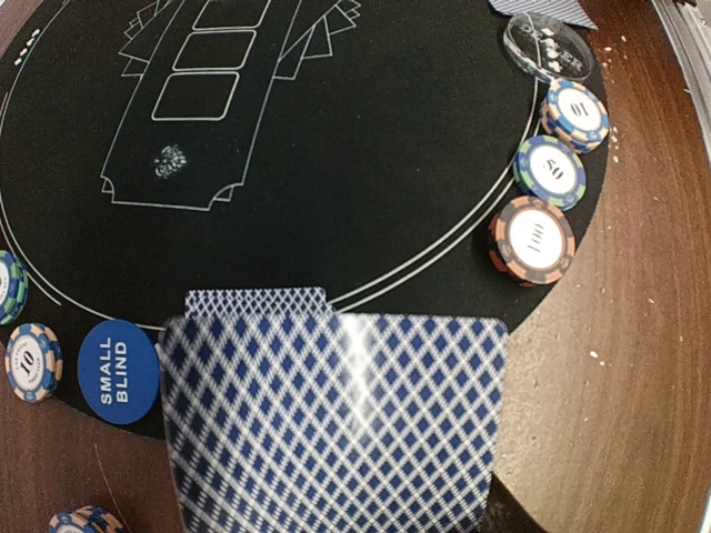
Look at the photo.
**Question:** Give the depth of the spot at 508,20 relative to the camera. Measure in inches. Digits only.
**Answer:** 7.6

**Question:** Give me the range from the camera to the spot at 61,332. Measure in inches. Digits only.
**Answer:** 5.7

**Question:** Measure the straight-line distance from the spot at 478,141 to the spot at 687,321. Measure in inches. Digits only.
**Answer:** 6.4

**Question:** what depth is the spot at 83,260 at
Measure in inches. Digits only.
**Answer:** 6.0

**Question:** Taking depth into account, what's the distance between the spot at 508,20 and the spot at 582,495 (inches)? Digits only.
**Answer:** 11.1

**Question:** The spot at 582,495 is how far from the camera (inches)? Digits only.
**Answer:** 5.7

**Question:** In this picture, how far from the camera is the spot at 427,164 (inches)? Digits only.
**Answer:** 6.6

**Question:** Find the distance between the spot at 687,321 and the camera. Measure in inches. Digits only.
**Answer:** 6.4

